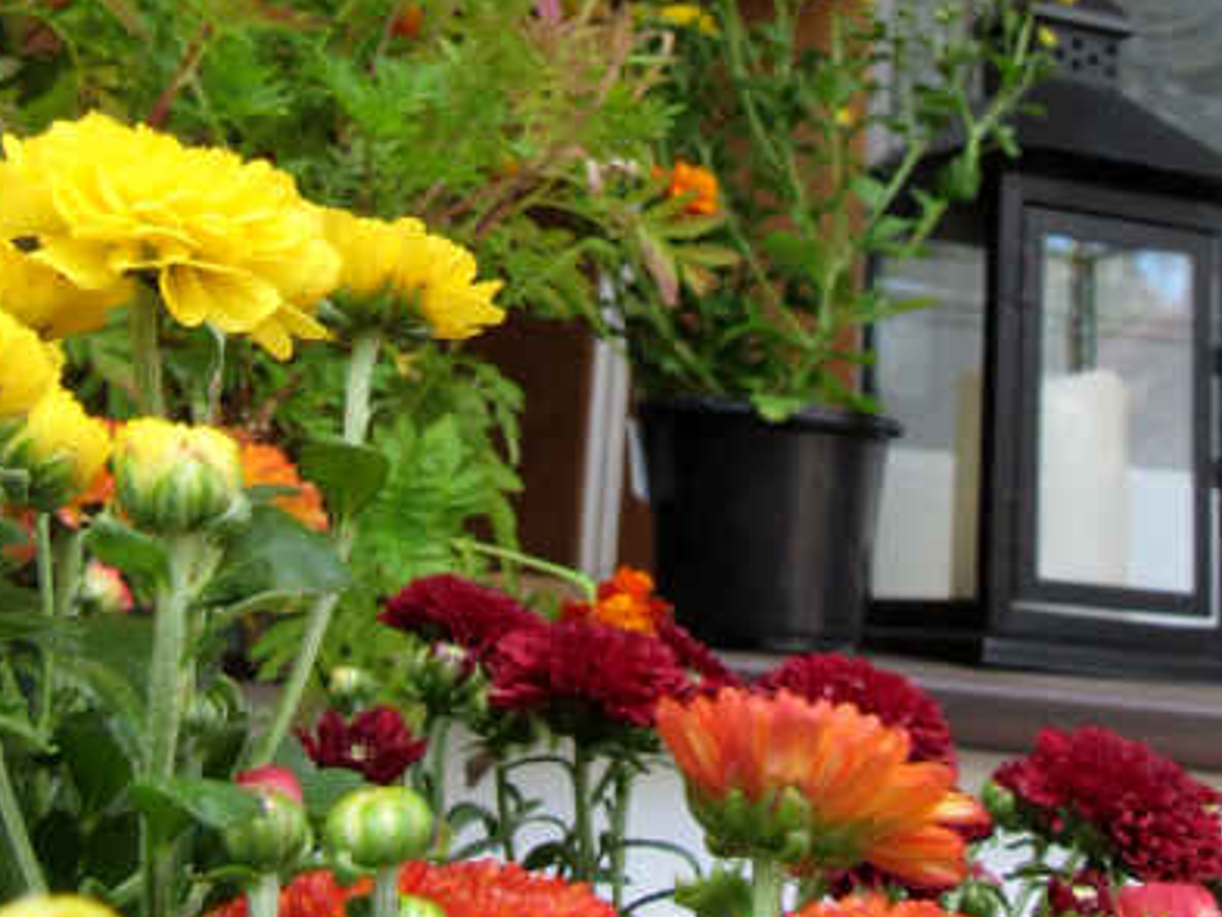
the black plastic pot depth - 113.6 cm
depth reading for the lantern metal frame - 117.7 cm
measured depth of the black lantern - 118.0 cm
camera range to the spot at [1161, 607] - 117.6 cm
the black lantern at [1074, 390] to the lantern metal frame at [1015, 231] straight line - 6.5 cm
